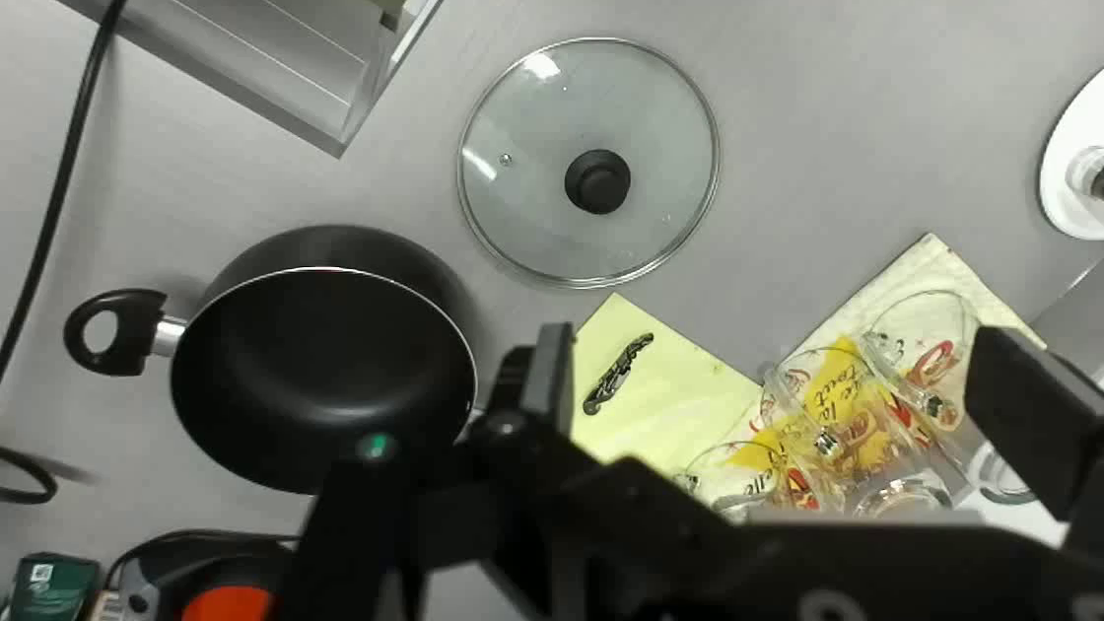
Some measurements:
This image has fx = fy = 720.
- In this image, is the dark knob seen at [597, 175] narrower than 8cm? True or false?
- True.
